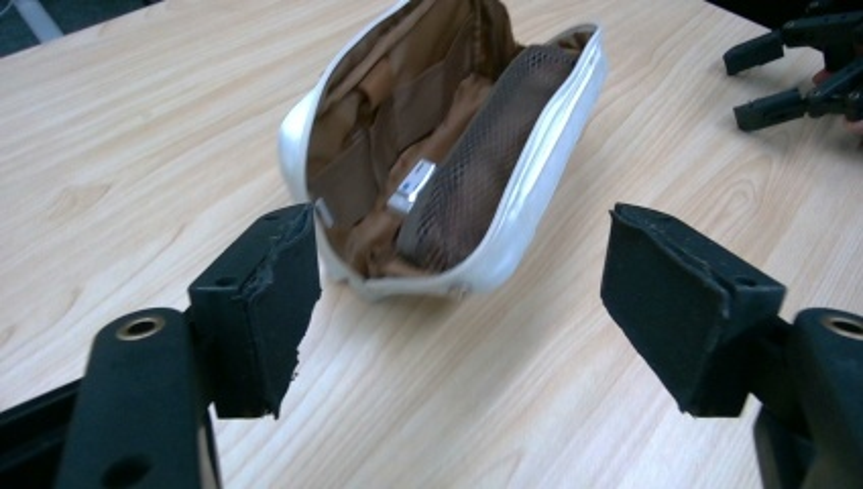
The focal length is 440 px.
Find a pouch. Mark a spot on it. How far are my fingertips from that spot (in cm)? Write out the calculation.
Where the fingertips would meet: pixel (471, 252), depth ≈ 11.2 cm
Pouch: pixel (430, 135), depth ≈ 31.9 cm
Forward = object depth - fingertip depth = 31.9 - 11.2 = 20.7 cm
Right of the fingertips ≈ -1.1 cm
Down from the fingertips ≈ -8.1 cm
Distance = √(forward² + right² + down²) = √(20.7² + (-1.1)² + (-8.1)²) = 22.3 cm
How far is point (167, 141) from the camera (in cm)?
31.0
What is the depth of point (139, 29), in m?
0.380
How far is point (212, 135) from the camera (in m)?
0.315
